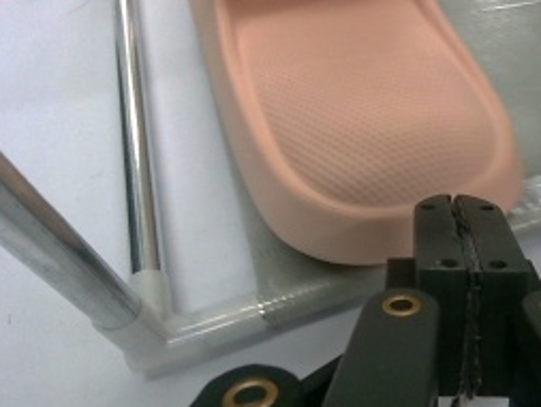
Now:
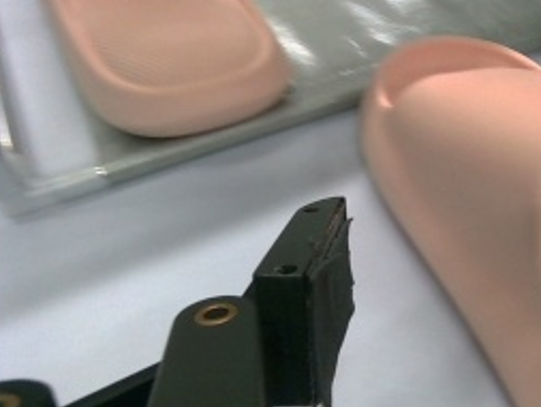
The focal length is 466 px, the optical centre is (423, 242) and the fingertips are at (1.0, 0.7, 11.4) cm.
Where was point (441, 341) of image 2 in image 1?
out of view
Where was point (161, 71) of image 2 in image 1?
[365, 178]
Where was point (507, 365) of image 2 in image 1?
out of view
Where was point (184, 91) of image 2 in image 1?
[397, 212]
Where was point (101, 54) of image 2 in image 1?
[279, 138]
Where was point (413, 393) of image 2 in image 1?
out of view
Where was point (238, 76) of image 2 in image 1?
[471, 191]
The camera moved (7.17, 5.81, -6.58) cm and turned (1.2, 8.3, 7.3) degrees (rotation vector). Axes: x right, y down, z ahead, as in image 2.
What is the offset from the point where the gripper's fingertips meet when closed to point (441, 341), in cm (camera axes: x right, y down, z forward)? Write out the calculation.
Match in image 1: out of view, so can't triangulate
Depth by eye ≈ 17.3 cm
Right of the camera = (x - centre x) * depth / focal length = (441 - 423) * 17.3 / 466 = 0.7 cm
Down from the camera = (y - centre y) * depth / focal length = (341 - 242) * 17.3 / 466 = 3.7 cm
Offset = (right, down, depth) - fingertips = (0.7, 3.7, 17.3) - (1.0, 0.7, 11.4) = (-0.3, 3.0, 5.9) cm
Between the fingers? no
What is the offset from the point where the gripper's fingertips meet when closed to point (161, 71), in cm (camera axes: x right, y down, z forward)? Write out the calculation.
Match in image 1: (365, 178)
Lens distortion: small
Corrected for the turn = (365, 178) rotated by (-1.2, -8.3, -7.3) degrees = (288, 199)
Parallax in y = 199 - 71 = 128 px
Pixels from centre = 199 - 242 = -43 px
Depth = (focal length * move down - pixels from centre * move ahead) / parallax = (466 * 5.81 - (-43) * (-6.58)) / 128 = (2707.46 - 282.94) / 128 = 2424.52 / 128 = 18.9 cm
Right of the camera = (x - centre x) * depth / focal length = (161 - 423) * 18.9 / 466 = -10.6 cm
Down from the camera = (y - centre y) * depth / focal length = (71 - 242) * 18.9 / 466 = -6.9 cm
Offset = (right, down, depth) - fingertips = (-10.6, -6.9, 18.9) - (1.0, 0.7, 11.4) = (-11.6, -7.6, 7.5) cm
Between the fingers? no
